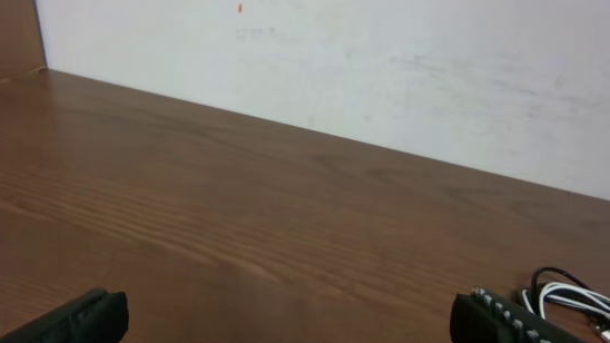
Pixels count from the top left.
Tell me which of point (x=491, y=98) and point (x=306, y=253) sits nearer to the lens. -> It looks like point (x=306, y=253) is nearer.
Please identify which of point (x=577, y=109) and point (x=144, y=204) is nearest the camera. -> Closer: point (x=144, y=204)
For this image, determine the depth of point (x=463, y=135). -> 0.596 m.
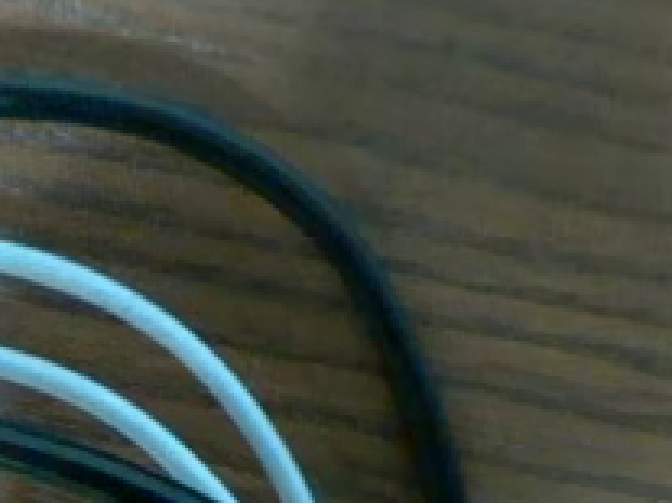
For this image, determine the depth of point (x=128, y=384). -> 0.119 m.
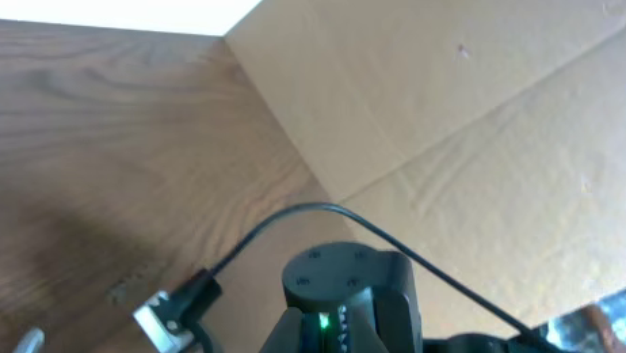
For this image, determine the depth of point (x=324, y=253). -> 0.252 m.
